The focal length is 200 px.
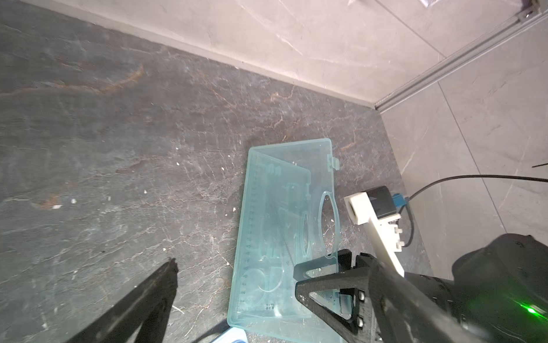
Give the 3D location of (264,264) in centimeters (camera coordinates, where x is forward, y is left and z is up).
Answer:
(33.5, 1.6, -14.5)

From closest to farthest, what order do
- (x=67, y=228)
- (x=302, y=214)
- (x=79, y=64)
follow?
(x=67, y=228) < (x=79, y=64) < (x=302, y=214)

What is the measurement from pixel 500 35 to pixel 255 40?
2.116 feet

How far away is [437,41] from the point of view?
516 millimetres

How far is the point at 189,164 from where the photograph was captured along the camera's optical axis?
317mm

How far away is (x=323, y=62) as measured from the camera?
515mm

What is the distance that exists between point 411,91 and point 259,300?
761mm

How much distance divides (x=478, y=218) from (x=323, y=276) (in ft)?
2.13

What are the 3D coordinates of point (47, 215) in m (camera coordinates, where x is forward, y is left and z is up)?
(0.221, 0.254, -0.046)

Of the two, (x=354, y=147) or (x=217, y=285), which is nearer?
(x=217, y=285)

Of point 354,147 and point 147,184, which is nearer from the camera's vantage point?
point 147,184

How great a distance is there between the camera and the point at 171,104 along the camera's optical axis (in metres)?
0.33

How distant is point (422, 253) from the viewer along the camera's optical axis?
2.006 ft

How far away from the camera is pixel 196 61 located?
377mm

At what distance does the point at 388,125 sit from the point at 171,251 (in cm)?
78.2

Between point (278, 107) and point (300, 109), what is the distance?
67 millimetres

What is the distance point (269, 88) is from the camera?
0.46m

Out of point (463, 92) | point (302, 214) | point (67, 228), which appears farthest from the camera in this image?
point (463, 92)

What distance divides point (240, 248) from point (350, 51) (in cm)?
50.8

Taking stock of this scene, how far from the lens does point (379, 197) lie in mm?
218

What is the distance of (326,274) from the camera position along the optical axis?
8.99 inches

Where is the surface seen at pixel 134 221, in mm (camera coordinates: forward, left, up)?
(260, 184, -62)

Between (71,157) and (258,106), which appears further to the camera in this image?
(258,106)
